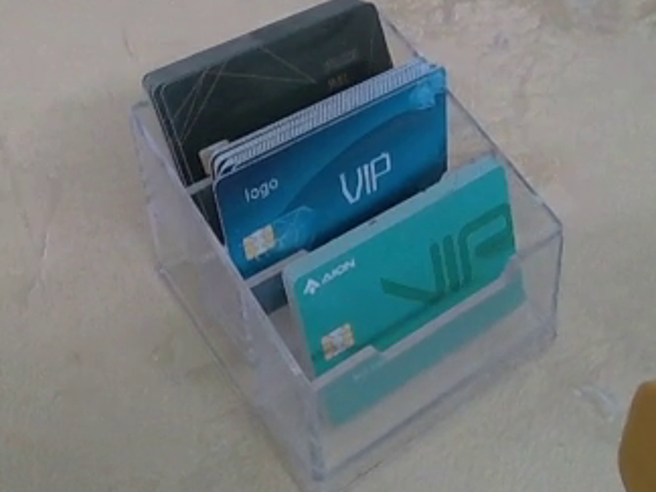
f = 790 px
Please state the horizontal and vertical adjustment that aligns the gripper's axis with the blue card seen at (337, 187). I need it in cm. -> Right 3.6 centimetres, down 5.3 centimetres
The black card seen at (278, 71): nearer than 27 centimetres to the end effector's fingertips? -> Yes
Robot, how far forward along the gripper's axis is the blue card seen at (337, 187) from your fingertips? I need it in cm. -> ~15.1 centimetres
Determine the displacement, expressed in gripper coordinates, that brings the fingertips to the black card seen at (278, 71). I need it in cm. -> Right 1.8 centimetres, down 2.3 centimetres, forward 17.4 centimetres
